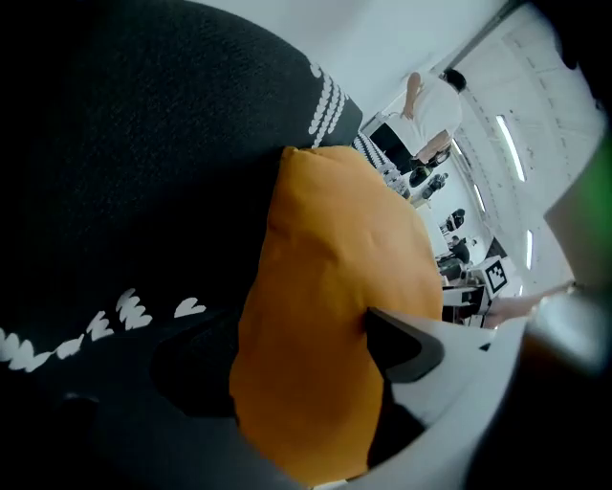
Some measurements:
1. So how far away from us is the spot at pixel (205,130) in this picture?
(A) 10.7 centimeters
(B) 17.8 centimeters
(A) 10.7 centimeters
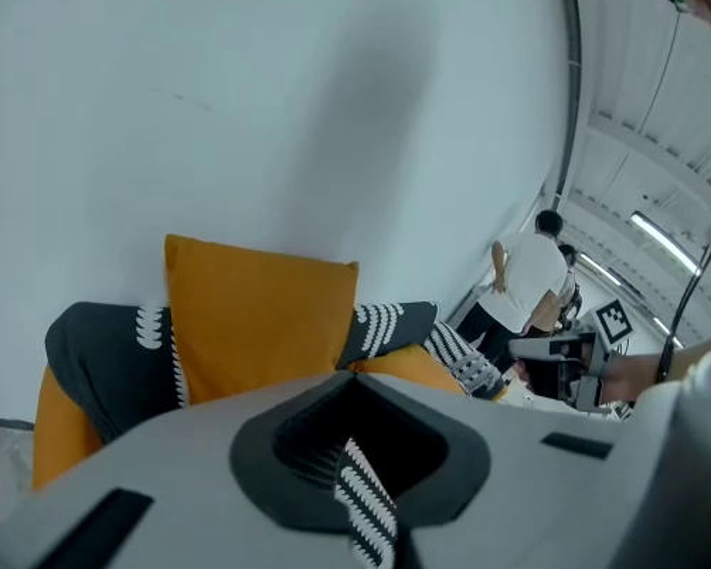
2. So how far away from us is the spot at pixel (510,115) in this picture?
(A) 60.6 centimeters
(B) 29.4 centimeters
(A) 60.6 centimeters
